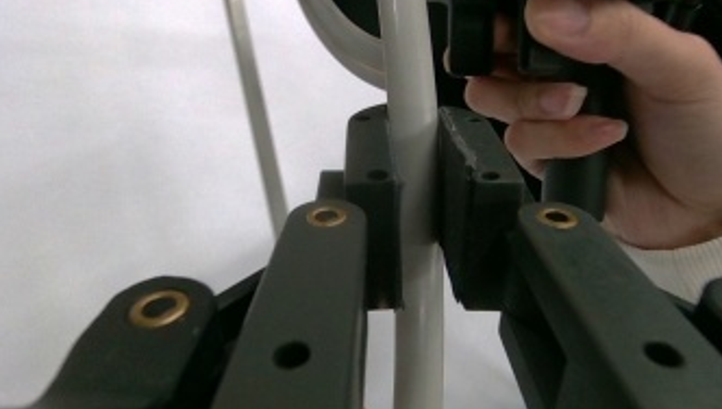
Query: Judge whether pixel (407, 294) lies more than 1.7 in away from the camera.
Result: Yep
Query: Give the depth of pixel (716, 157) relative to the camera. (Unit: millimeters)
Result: Roughly 151 mm
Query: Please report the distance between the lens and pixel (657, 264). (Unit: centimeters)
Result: Roughly 18.4 cm
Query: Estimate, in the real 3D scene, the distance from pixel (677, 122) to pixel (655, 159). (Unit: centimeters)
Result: Roughly 1.7 cm
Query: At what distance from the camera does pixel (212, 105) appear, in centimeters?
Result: Roughly 30.9 cm
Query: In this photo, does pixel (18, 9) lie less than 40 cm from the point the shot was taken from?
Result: Yep
